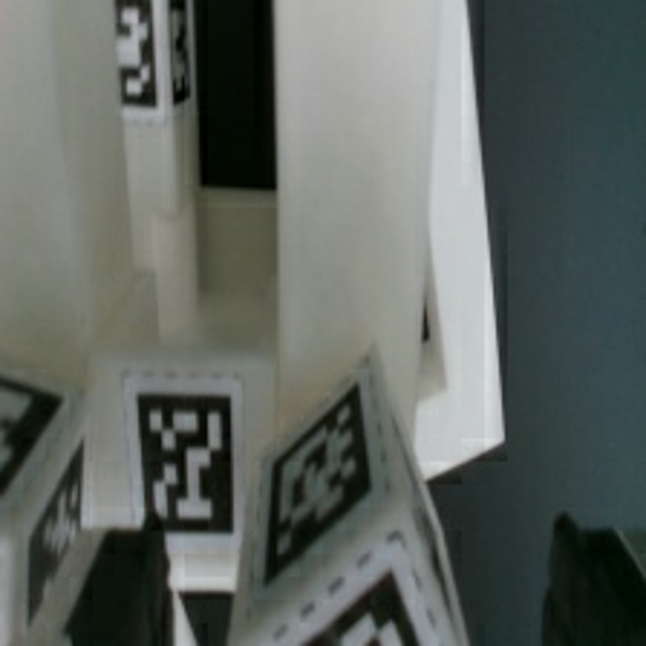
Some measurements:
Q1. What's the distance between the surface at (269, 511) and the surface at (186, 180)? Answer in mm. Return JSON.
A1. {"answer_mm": 103}

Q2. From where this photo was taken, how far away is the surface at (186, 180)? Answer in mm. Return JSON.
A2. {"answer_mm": 166}

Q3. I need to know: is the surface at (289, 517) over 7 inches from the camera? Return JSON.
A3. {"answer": false}

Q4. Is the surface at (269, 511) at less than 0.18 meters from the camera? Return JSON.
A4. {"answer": true}

